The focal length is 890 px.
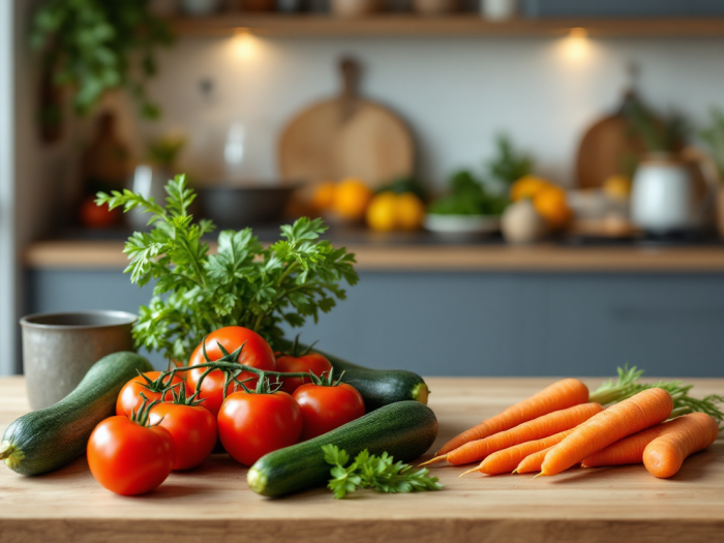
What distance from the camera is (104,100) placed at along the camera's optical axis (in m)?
3.18

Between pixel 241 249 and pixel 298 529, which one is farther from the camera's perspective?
pixel 241 249

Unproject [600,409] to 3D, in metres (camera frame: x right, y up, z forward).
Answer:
(0.28, -0.16, 1.04)

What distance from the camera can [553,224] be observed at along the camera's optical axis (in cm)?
284

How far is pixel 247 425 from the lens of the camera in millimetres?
902

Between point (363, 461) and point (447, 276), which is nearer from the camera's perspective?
point (363, 461)

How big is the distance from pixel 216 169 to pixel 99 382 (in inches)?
90.1

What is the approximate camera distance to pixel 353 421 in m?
0.94

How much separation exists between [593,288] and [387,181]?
96cm

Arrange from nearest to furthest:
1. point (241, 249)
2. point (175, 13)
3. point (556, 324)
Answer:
point (241, 249) → point (556, 324) → point (175, 13)

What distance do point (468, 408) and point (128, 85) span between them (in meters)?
1.97

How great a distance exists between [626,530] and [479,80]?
2.56 metres

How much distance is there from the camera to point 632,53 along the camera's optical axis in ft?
10.3

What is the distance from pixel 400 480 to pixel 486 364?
1.70 metres

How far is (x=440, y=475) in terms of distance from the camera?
941mm

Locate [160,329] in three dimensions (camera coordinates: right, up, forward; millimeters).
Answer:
(-248, -71, 1100)

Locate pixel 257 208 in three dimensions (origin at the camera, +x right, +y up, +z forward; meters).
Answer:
(-0.33, 0.20, 2.83)

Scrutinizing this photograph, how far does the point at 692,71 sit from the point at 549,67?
19.6 inches

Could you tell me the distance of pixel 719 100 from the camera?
313cm

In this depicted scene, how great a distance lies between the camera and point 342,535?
2.65ft

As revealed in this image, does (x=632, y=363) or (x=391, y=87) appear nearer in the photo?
(x=632, y=363)

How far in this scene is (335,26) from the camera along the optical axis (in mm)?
2974

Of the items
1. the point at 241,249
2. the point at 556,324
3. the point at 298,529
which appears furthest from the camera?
the point at 556,324
